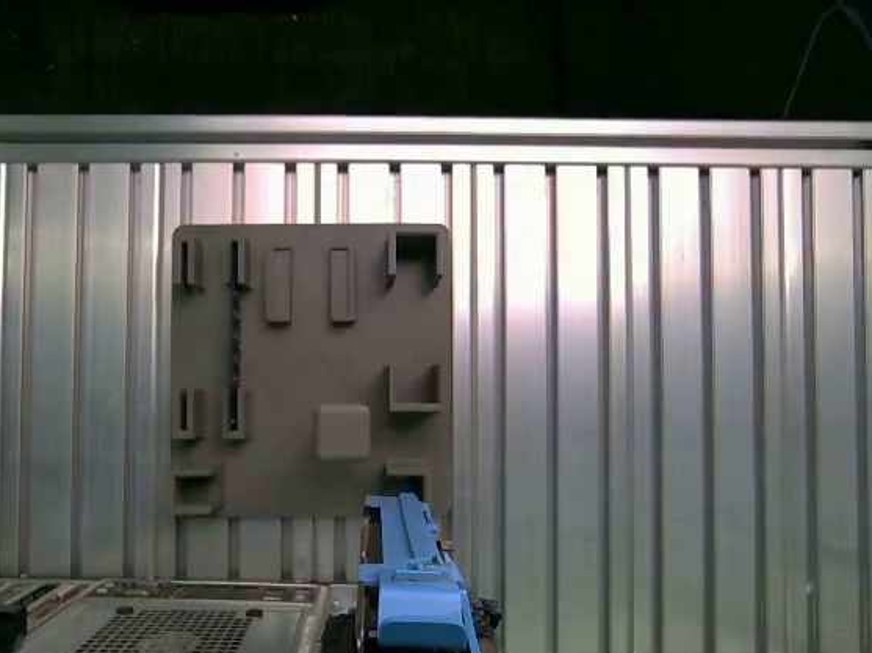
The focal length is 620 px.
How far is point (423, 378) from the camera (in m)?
0.456
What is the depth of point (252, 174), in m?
0.468
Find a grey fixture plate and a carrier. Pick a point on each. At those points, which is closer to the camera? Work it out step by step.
Grey fixture plate: at (309, 368), depth ≈ 45.4 cm
Carrier: at (420, 580), depth ≈ 14.4 cm
Compare the depths: 14.4 < 45.4
Answer: carrier
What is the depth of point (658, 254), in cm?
47.2
